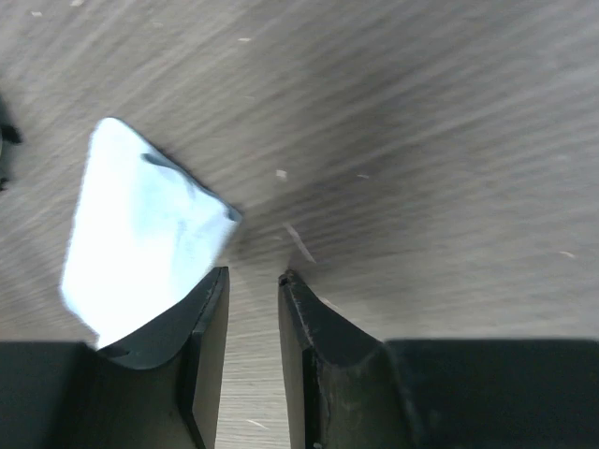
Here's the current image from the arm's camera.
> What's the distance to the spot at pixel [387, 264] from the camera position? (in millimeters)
132 mm
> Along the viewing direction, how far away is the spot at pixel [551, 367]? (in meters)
0.034 m
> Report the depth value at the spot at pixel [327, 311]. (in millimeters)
101 mm
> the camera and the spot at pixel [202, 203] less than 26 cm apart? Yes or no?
yes
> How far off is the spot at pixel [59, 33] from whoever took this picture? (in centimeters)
13.8 cm
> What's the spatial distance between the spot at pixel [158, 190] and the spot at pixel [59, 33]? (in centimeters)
6.6 cm
